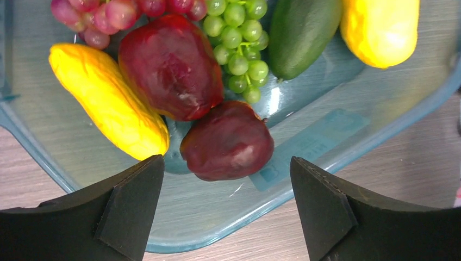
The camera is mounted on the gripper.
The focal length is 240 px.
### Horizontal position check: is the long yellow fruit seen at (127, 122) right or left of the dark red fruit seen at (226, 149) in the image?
left

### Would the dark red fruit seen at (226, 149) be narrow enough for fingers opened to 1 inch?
nope

